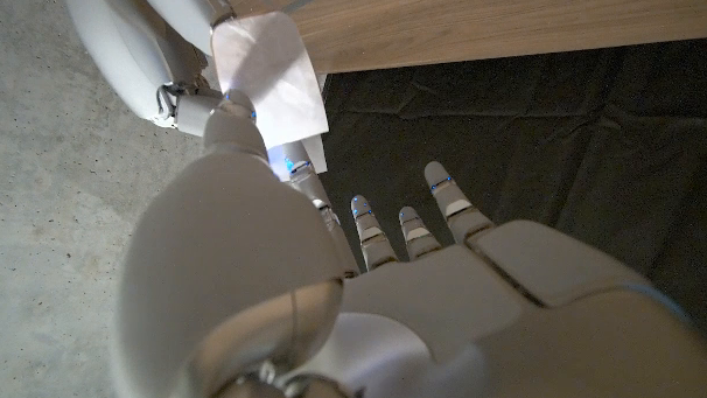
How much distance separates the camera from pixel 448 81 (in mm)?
616

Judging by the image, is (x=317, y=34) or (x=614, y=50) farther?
(x=317, y=34)

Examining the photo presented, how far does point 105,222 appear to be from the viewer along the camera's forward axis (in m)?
0.685

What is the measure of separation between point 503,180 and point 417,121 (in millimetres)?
254

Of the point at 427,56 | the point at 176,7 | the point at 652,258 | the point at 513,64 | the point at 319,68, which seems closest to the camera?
the point at 176,7

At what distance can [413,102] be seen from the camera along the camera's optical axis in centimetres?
67.7

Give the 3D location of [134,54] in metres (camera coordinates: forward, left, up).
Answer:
(0.154, 0.132, 0.080)

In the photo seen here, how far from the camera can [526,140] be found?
472mm

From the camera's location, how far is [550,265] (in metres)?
0.063

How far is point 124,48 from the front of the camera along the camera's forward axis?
152 mm

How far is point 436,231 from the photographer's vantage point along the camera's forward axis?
55.2cm

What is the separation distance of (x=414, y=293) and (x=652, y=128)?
500mm

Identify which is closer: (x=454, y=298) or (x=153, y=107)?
(x=454, y=298)

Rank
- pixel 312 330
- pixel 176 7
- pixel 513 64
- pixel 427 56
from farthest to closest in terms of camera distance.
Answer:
1. pixel 427 56
2. pixel 513 64
3. pixel 176 7
4. pixel 312 330

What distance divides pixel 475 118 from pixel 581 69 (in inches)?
6.63

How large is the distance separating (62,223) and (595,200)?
1111 millimetres

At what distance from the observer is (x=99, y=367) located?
0.753 metres

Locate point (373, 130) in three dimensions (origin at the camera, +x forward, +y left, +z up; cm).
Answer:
(76.0, -5.8, 18.4)

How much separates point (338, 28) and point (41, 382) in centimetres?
115.1

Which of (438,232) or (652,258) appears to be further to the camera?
(438,232)

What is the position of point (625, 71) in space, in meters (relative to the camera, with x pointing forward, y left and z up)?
(0.397, -0.401, 0.172)

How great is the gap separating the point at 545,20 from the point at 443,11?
0.470 ft

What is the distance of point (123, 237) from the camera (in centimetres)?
71.7
